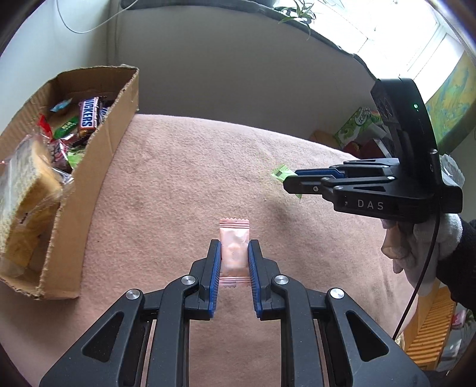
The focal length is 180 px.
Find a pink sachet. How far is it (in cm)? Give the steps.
Position in the image: (233, 230)
Edge pixels: (234, 218), (234, 286)
Apparent span = 286 − 218 = 68 px
True span ≈ 4.7 cm
Distance from the camera = focal length × true span ÷ apparent span = 180 × 4.7 ÷ 68 = 12.4 cm
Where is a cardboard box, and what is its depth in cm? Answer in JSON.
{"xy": [104, 79], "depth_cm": 16.5}
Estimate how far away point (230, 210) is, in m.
0.187
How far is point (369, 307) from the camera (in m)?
0.178
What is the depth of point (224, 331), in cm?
12.8
